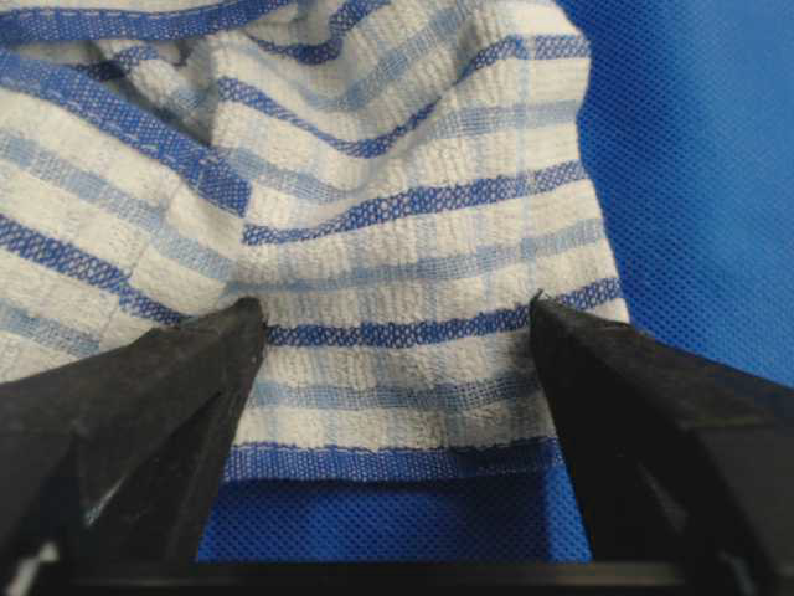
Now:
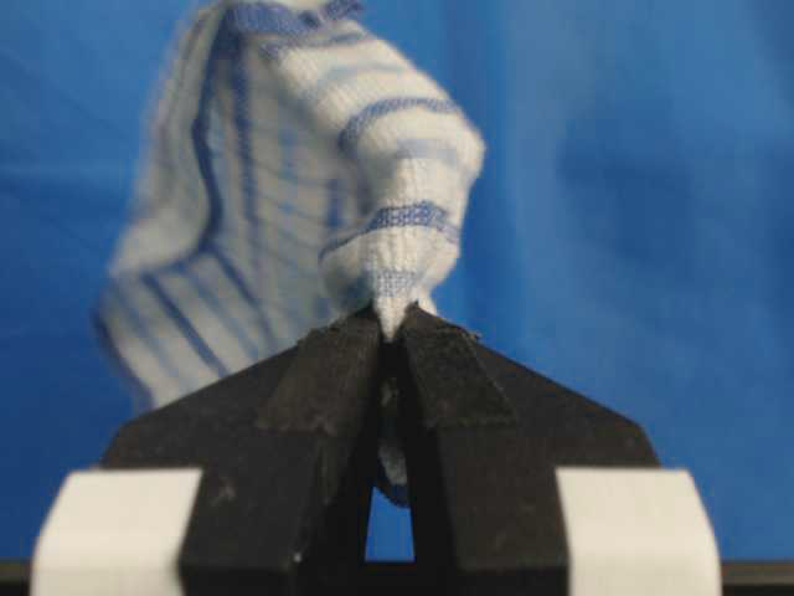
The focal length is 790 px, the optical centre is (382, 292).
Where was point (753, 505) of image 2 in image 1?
out of view
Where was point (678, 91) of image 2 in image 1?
out of view
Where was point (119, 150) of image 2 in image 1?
out of view
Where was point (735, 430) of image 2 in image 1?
out of view
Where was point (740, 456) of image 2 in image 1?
out of view
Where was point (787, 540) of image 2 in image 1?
out of view
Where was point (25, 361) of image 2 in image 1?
out of view
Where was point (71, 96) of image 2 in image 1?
out of view
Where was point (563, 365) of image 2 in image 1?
out of view
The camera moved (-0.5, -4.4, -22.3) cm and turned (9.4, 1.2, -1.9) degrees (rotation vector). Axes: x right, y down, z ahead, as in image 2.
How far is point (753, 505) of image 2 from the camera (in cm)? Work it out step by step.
Match in image 1: out of view, so can't triangulate
Estimated depth ≈ 35.1 cm
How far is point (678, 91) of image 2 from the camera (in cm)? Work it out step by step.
Match in image 1: out of view, so can't triangulate
Estimated depth ≈ 41.9 cm
